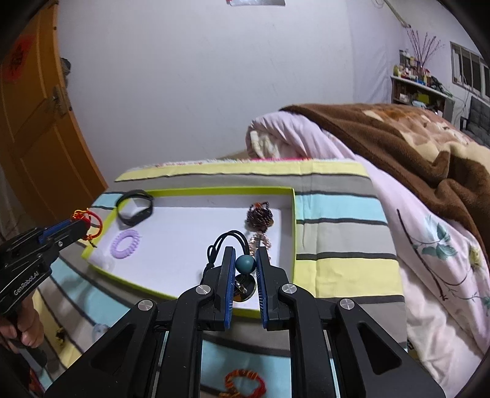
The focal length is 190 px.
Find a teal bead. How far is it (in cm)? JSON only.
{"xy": [245, 264], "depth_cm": 10.4}
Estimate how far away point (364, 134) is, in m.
0.413
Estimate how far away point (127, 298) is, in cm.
17.6
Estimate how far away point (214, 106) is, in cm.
110.3
